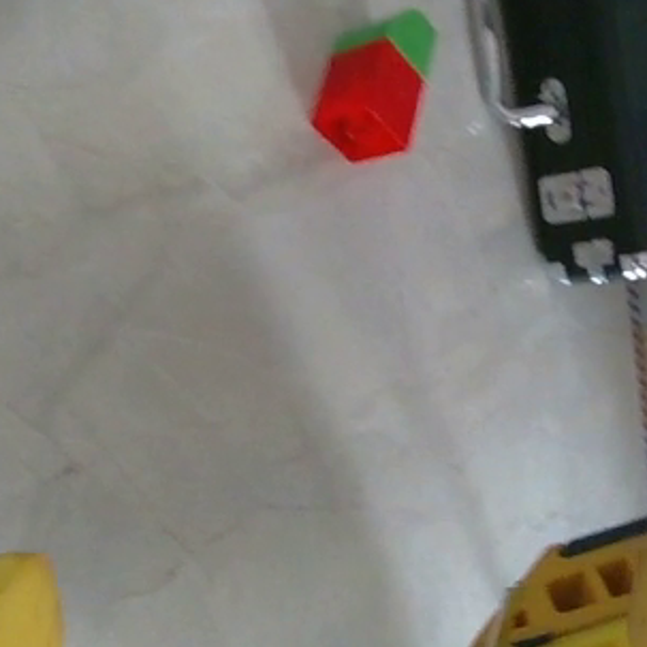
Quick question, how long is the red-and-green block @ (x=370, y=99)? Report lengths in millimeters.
64
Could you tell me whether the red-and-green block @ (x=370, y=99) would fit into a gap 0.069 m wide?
Yes
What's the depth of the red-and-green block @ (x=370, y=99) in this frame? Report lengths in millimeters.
342
